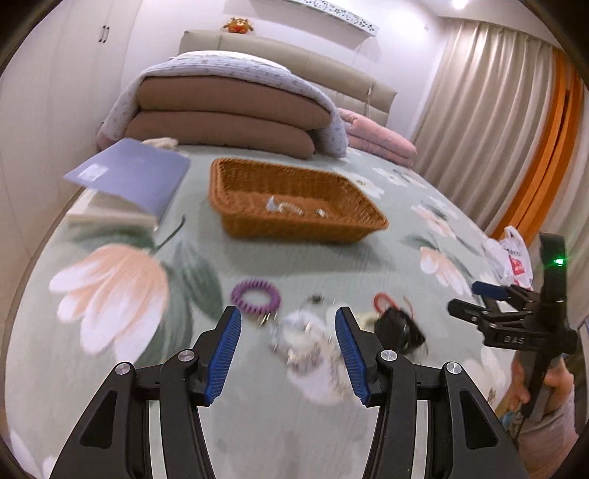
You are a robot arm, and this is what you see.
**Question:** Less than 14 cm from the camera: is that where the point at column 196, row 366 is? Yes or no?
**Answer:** yes

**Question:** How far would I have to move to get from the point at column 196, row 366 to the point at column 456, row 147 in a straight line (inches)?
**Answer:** I get 93.1 in.

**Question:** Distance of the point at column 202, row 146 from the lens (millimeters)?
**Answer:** 596 mm.

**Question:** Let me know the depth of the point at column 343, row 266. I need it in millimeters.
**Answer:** 346 mm.

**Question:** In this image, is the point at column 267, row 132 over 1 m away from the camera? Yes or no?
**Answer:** no

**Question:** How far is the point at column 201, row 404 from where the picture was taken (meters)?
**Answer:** I'd say 0.060 m.

